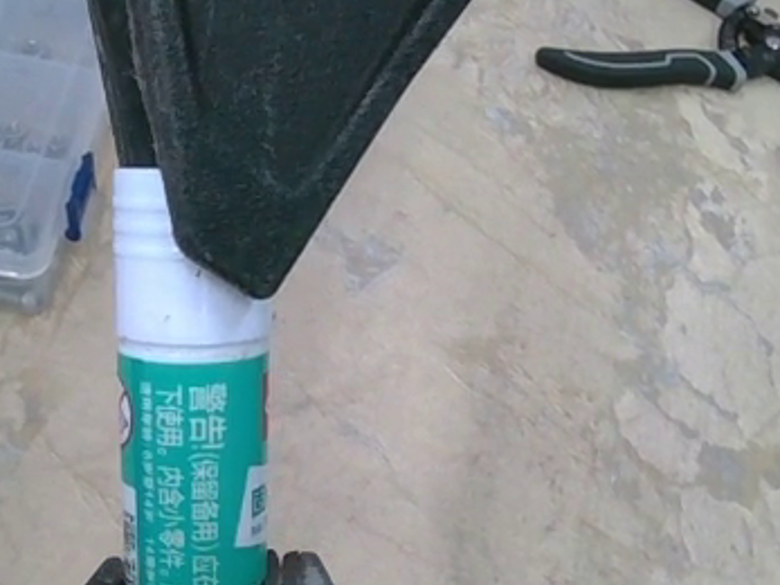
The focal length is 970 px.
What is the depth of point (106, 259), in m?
0.401
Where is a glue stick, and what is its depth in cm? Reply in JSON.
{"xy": [194, 327], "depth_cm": 11.4}
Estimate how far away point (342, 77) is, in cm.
10.4
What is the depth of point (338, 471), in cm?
36.7
